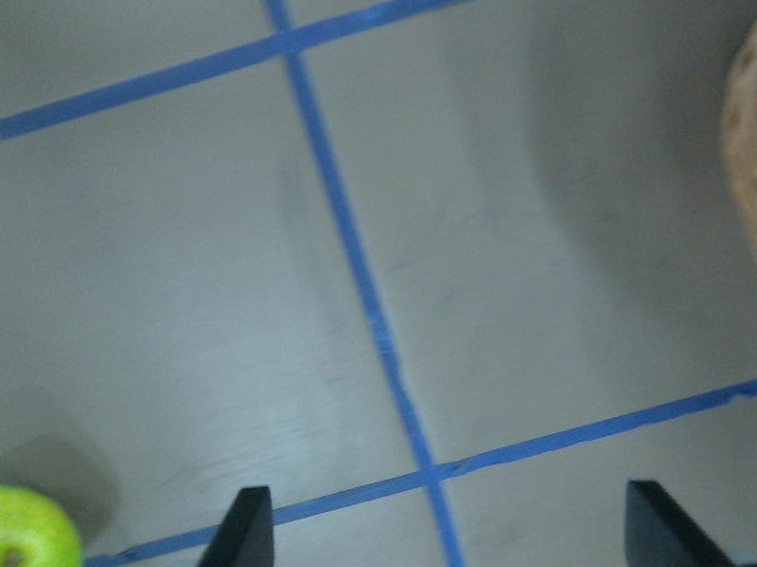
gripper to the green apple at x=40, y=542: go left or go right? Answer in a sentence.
The side of the gripper that the green apple at x=40, y=542 is on is the left.

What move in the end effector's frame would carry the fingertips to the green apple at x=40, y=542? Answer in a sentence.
It's 19.3 cm to the left, 8.4 cm down and 12.0 cm forward in the gripper's frame.

